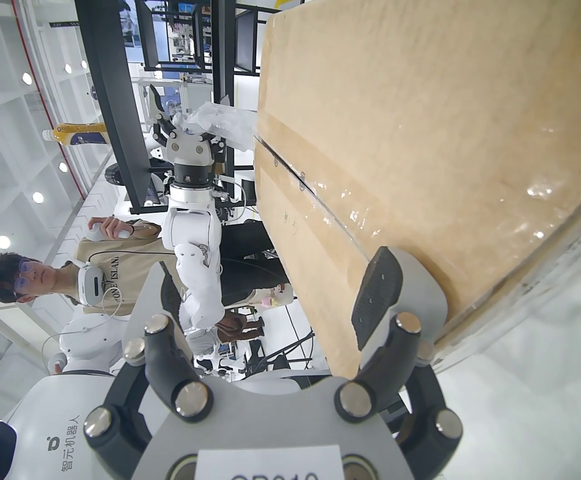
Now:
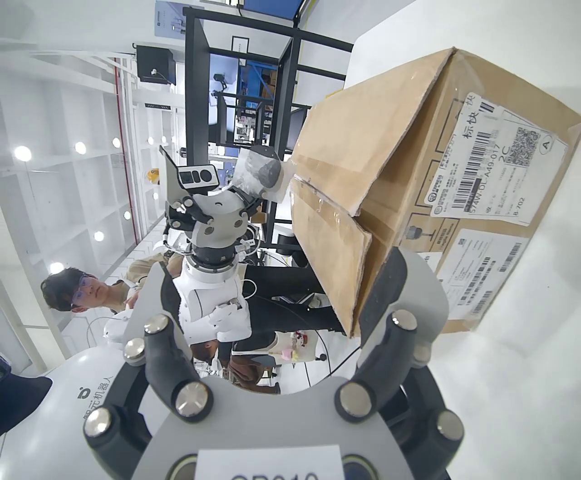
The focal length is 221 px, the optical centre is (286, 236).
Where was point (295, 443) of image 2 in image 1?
on the gripper
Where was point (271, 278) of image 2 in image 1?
[241, 237]
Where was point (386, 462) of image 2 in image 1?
on the gripper
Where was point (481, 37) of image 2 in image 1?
out of view
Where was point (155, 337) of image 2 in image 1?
on the gripper
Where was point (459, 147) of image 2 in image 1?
out of view
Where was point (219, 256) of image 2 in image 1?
hidden
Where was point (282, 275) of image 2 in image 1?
[251, 232]
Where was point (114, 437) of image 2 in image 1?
on the gripper
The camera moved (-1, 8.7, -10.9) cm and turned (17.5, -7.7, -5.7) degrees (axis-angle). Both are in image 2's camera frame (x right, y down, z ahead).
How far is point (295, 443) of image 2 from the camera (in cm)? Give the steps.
In image 1: it moves with the camera, so can't triangulate
Depth ≈ 5.0 cm
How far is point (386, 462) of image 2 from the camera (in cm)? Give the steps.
In image 1: it moves with the camera, so can't triangulate
Depth ≈ 4.6 cm
